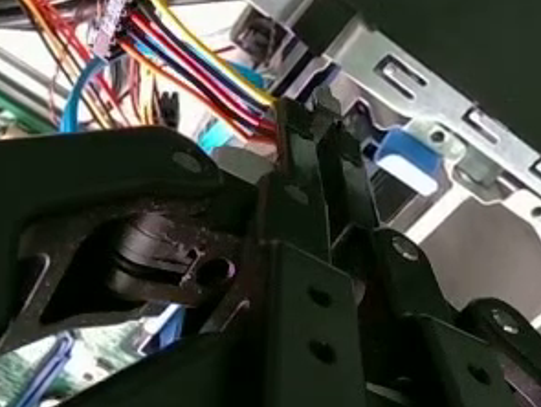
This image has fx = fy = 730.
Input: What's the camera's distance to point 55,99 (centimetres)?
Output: 33.3
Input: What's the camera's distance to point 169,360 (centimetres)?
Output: 8.3
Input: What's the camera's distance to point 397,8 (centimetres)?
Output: 14.8
